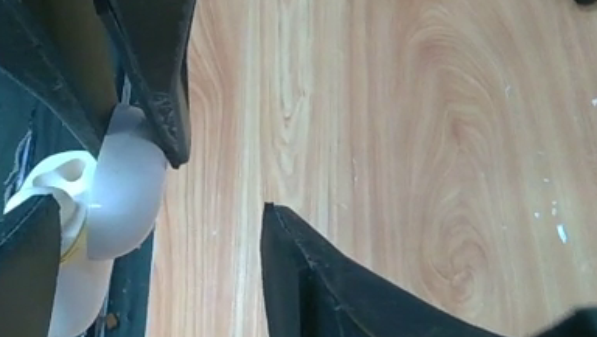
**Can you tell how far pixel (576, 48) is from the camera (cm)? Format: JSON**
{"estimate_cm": 36.7}

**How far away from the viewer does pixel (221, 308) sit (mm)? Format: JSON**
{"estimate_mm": 360}

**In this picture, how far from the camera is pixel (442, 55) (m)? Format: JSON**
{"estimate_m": 0.385}

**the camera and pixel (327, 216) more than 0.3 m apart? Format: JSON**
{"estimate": true}

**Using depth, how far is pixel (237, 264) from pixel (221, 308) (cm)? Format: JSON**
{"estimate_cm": 2.5}

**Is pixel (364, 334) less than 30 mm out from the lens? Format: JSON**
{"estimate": false}

